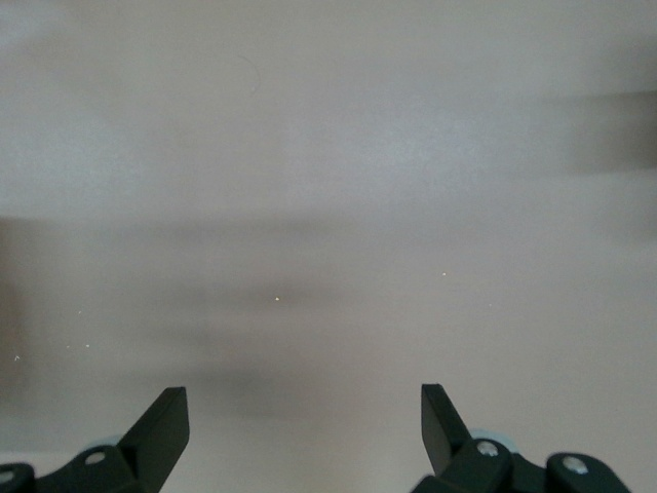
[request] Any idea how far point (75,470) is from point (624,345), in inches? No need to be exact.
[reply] about 27 inches
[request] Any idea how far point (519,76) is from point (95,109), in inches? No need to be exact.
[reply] about 23 inches
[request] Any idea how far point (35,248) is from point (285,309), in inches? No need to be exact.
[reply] about 16 inches
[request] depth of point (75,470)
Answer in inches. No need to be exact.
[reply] about 4 inches
